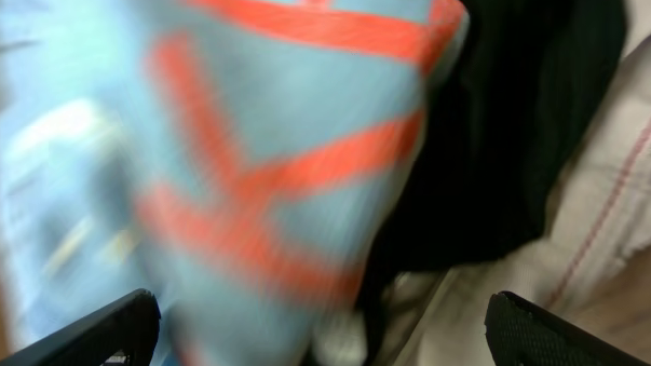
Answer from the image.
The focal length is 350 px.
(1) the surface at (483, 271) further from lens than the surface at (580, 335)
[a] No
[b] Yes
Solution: b
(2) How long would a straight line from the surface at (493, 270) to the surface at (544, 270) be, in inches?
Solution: 0.6 inches
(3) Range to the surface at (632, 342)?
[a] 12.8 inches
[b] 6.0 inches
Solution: b
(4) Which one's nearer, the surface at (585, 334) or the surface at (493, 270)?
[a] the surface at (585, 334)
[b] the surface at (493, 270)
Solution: a
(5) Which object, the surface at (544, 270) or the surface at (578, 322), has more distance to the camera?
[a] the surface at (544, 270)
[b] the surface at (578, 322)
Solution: b
